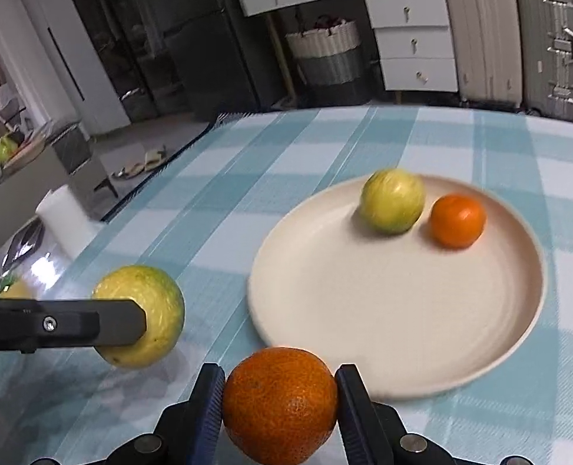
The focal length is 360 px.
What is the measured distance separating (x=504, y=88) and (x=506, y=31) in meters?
0.258

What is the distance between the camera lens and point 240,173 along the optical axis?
42.7cm

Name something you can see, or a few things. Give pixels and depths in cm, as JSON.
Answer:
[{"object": "orange", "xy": [281, 407], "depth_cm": 9.8}, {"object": "plate", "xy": [397, 327], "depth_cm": 20.5}]

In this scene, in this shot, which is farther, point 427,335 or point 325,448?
point 427,335

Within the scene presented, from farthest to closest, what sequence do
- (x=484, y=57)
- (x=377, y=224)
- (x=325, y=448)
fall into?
(x=484, y=57) > (x=377, y=224) > (x=325, y=448)

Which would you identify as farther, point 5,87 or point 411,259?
point 5,87

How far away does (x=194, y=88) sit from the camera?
6.603 ft

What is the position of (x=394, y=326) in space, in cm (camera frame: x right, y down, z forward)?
(6.6, 5.5, 20.7)

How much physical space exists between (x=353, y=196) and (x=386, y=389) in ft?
0.566

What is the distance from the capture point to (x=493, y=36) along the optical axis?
3.655ft

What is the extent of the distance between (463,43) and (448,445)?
153.8 cm

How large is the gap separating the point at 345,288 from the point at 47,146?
1171 mm

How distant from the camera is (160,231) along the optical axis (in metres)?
0.379

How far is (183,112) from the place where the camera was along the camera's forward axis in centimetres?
236.7

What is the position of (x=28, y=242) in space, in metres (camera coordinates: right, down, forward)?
(-0.605, -0.001, 0.697)

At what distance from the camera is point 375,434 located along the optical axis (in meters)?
0.074

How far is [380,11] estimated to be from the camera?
1.295 meters

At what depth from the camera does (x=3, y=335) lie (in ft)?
0.284
